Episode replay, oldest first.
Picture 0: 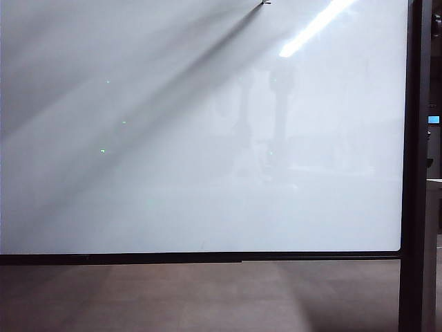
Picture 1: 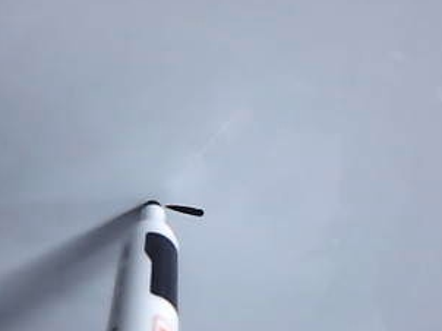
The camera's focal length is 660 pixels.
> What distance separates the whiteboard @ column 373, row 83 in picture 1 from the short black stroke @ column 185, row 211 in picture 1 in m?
0.064 meters
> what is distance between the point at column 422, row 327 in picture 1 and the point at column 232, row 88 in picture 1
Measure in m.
0.096 meters
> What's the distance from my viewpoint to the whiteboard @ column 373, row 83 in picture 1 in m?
0.180 meters
